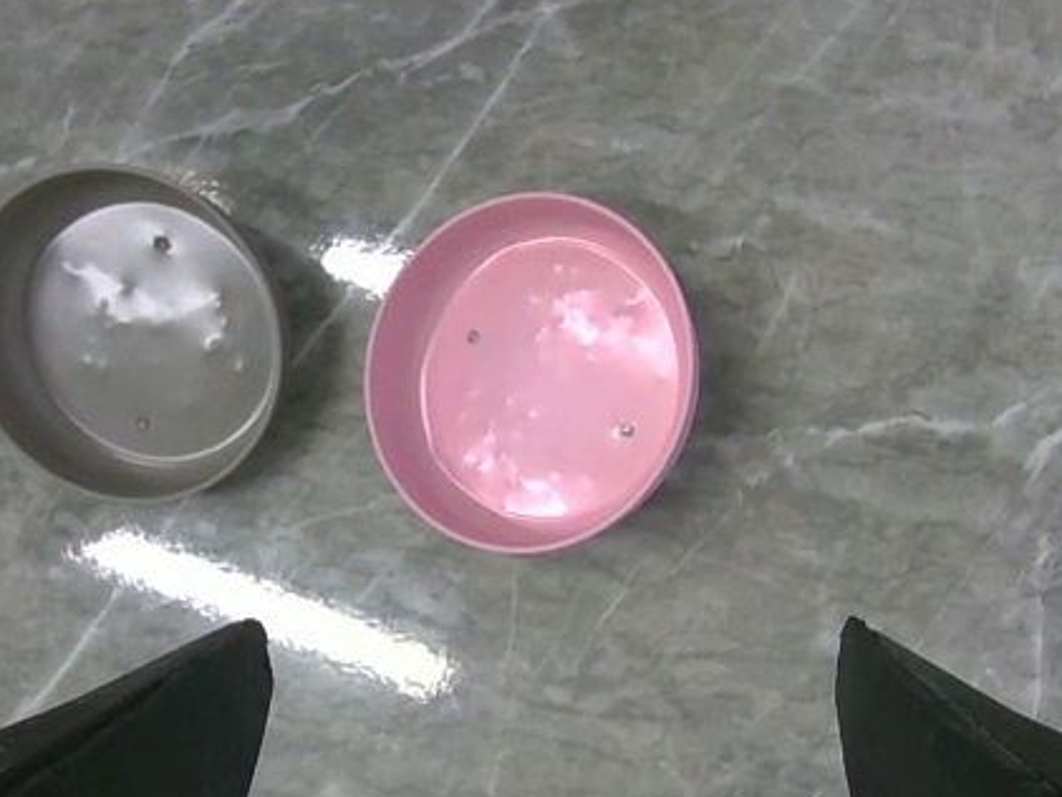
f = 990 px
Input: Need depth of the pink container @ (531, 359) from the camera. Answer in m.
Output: 0.331 m
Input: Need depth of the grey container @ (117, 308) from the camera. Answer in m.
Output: 0.349 m
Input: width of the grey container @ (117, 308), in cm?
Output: 10.8 cm
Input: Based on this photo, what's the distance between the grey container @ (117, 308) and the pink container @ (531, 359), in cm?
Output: 15.0 cm
